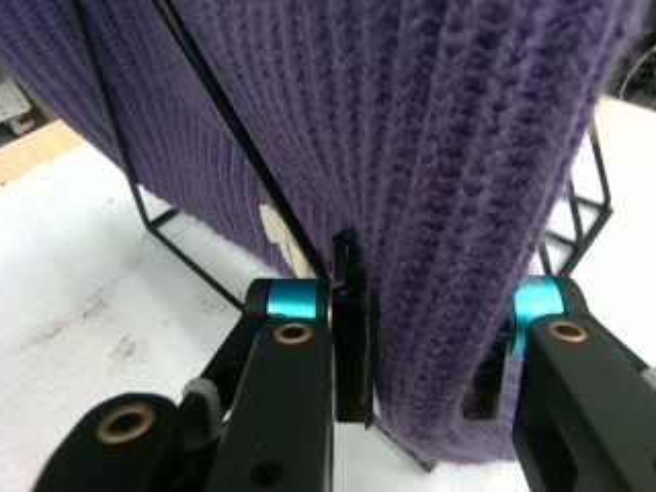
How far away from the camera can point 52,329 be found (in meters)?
0.22

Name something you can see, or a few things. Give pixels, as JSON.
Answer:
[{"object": "knit", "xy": [415, 154]}]

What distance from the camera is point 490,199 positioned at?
65 millimetres

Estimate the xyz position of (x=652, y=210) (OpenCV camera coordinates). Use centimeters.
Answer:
(16.6, -1.8, 21.6)

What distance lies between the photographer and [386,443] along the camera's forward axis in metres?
0.16

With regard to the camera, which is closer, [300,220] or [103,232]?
[300,220]

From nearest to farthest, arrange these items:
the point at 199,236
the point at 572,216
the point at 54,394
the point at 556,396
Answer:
the point at 556,396
the point at 54,394
the point at 572,216
the point at 199,236

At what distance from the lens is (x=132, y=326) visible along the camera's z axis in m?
0.21

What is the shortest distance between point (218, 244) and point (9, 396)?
11.0 centimetres

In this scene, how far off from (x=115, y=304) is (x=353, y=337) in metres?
0.17

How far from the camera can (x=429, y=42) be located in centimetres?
5.6

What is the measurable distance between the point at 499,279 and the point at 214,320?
6.33 inches

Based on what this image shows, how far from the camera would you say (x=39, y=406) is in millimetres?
193

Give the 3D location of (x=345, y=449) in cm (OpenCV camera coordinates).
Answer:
(0.7, 7.4, 16.2)

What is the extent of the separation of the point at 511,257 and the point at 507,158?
1.7 cm

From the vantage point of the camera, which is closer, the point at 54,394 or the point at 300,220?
the point at 300,220

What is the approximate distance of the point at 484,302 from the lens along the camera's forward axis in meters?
0.07

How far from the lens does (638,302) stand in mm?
184
